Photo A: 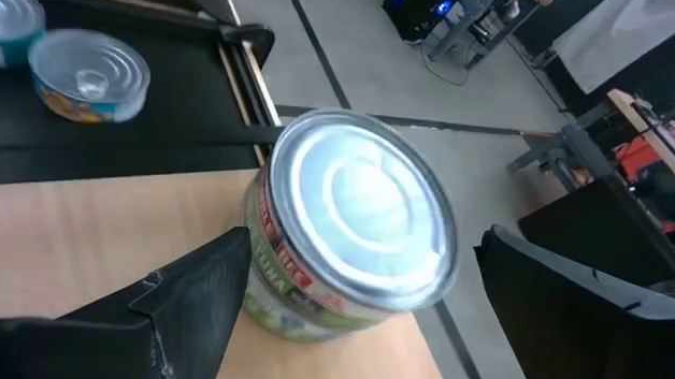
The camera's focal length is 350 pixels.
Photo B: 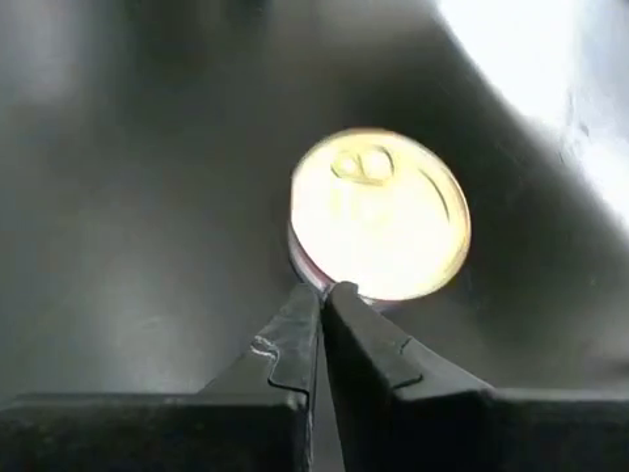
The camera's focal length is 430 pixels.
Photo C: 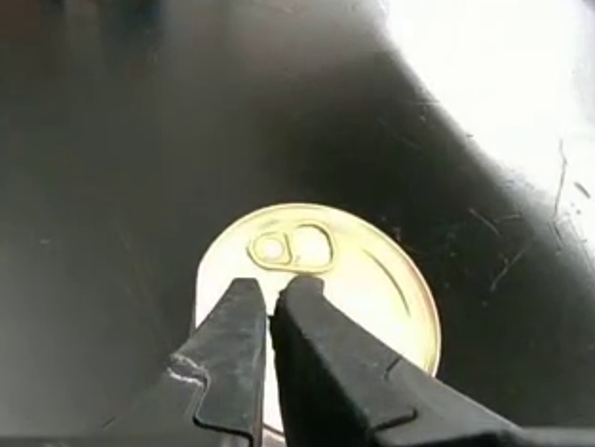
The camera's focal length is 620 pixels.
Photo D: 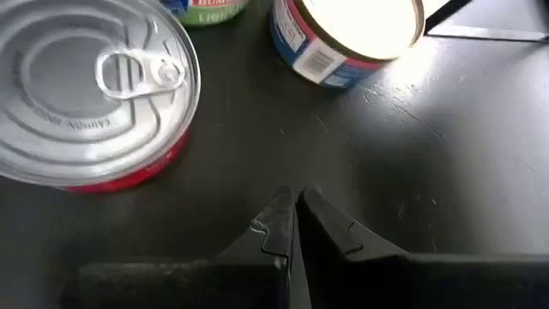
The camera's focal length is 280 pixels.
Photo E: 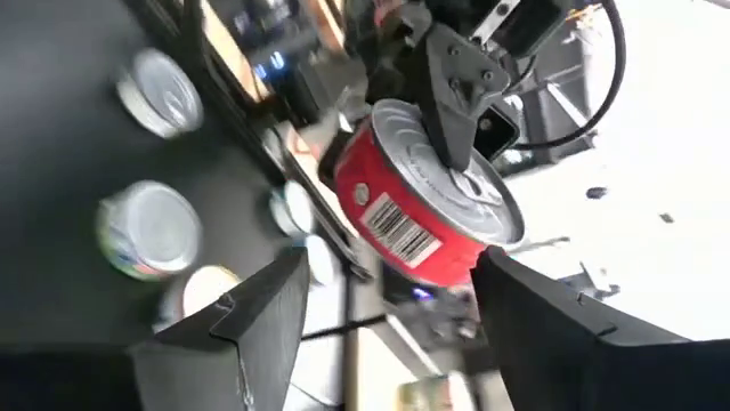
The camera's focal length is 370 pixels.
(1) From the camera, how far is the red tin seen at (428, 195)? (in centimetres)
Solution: 14 cm
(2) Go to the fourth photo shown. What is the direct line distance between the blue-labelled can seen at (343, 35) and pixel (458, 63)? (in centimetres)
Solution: 16 cm
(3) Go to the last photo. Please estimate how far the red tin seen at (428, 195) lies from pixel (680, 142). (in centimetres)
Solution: 393 cm
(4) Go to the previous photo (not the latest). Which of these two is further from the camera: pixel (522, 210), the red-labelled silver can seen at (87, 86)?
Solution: pixel (522, 210)
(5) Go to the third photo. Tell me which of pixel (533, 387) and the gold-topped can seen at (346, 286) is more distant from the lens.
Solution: pixel (533, 387)
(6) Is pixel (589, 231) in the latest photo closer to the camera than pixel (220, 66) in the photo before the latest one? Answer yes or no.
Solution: no
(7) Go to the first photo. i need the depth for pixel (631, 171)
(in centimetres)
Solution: 259 cm
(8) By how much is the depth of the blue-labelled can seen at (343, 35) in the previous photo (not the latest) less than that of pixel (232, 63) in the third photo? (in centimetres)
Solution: 19 cm
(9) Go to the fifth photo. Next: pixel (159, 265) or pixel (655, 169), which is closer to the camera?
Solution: pixel (159, 265)
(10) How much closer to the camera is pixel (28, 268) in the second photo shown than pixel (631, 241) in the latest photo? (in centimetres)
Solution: 316 cm
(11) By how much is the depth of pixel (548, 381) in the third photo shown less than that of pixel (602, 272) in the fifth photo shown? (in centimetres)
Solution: 326 cm
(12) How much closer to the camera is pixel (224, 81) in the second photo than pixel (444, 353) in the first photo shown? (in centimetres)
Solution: 114 cm
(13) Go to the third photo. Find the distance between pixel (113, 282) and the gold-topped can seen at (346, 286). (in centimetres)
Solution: 9 cm
